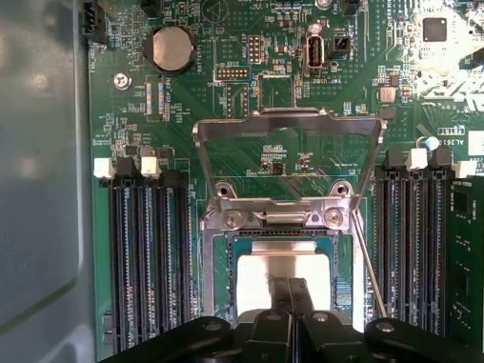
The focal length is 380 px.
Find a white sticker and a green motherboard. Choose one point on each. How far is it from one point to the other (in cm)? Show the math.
White sticker: pixel (482, 140), depth ~ 17.6 cm
Green motherboard: pixel (435, 60), depth ~ 17.5 cm
Offset across the image ~ 4.4 cm
Depth offset = 17.6 - 17.5 = 0.1 cm
Distance = sqrt(offset across the image**2 + depth offset**2) = sqrt(4.4**2 + 0.1**2) = 4.4 cm
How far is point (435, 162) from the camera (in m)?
0.159
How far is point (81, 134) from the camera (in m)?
0.174
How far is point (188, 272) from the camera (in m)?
0.179
